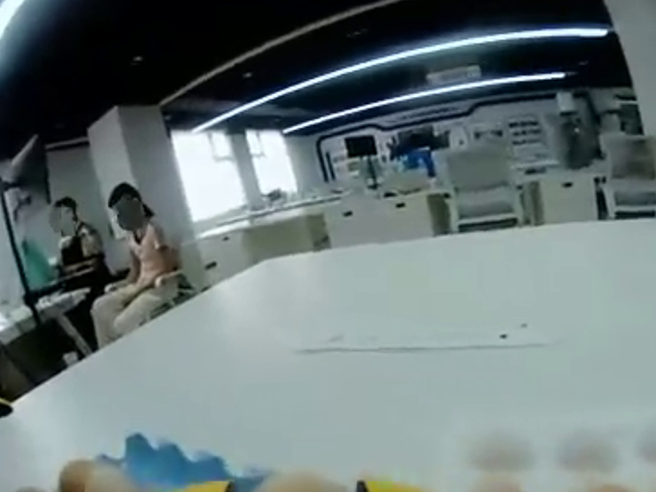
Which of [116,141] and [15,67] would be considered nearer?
[15,67]

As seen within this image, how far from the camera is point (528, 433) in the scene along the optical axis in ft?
0.697

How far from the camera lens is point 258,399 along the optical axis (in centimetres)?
34.7

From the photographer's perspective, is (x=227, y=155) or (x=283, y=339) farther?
(x=227, y=155)

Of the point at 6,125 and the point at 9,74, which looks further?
the point at 6,125

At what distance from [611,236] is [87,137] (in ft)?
17.834

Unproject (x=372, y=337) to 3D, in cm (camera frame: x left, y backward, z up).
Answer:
(-5.3, -43.4, -10.7)

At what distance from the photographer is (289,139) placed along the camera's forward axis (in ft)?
21.315

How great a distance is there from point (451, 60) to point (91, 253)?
5.695 meters

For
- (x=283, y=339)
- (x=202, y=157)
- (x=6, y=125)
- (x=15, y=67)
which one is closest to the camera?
(x=283, y=339)

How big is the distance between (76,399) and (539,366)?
577 millimetres

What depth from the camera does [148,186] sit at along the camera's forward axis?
3.992m

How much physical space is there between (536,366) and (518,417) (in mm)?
74

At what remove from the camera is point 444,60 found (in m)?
5.407

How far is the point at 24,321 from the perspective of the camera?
58.00 inches

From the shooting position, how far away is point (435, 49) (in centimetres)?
428.6

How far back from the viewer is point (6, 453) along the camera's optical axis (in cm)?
28.5

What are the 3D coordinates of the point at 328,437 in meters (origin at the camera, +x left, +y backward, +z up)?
(-0.003, -0.266, -0.147)

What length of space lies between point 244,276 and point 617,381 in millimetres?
867

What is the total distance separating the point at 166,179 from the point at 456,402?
4.594m

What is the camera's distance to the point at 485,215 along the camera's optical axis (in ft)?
7.535

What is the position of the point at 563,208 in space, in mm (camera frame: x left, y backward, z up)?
(-1524, -2118, 302)

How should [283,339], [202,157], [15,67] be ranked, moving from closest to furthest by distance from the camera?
[283,339], [15,67], [202,157]
